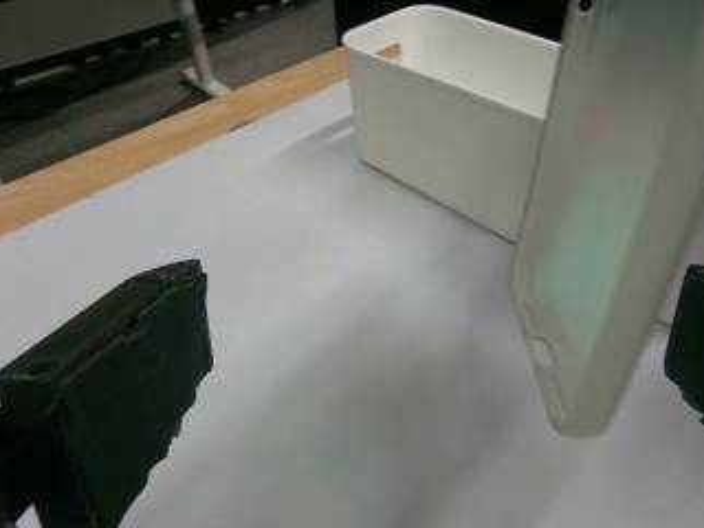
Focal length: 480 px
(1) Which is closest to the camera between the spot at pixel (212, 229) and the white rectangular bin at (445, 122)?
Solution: the white rectangular bin at (445, 122)
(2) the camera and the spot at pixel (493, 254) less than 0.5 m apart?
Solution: yes
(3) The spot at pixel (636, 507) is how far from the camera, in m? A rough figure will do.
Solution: about 0.20 m
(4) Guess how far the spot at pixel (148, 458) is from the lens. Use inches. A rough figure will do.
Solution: about 3 in
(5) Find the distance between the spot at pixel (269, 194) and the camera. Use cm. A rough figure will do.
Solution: about 36 cm
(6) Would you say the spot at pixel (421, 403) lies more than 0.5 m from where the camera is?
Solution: no
